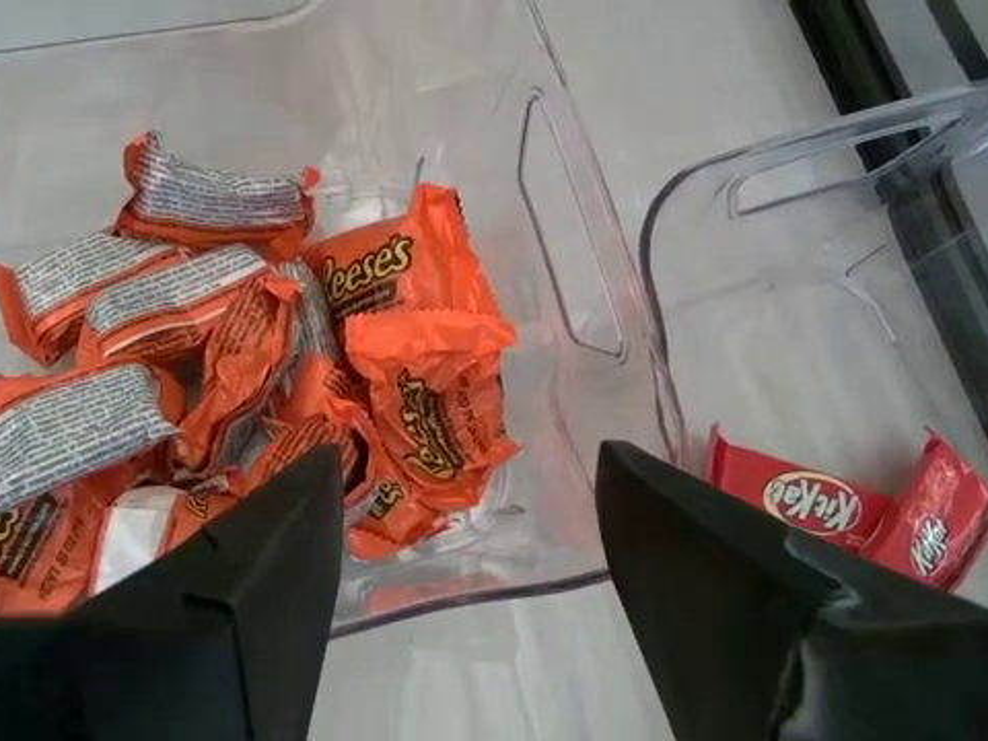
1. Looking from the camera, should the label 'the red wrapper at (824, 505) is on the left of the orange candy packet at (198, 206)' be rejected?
yes
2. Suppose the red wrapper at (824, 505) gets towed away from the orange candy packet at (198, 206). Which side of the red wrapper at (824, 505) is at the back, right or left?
left
